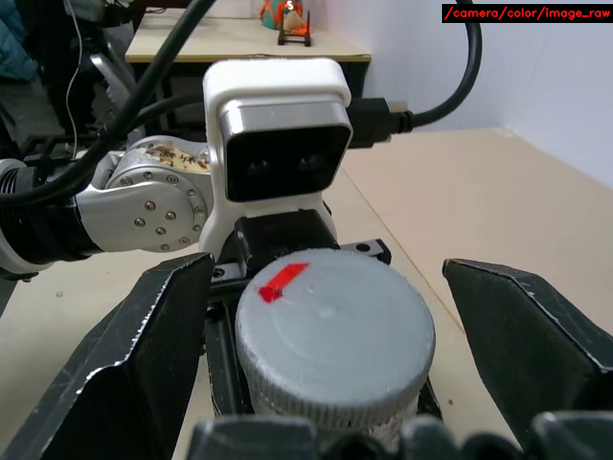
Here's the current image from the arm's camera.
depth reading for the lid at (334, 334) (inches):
3.2
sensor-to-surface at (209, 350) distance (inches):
4.7
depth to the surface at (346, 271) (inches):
3.8
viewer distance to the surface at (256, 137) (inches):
4.2
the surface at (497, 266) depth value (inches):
3.4
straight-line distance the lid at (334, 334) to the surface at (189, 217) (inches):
5.5
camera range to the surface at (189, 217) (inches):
7.9
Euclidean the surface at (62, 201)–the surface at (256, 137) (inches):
5.5
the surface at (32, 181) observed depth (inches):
7.5
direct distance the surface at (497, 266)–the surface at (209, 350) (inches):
3.4
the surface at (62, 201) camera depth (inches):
7.6
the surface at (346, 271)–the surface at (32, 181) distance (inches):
7.1
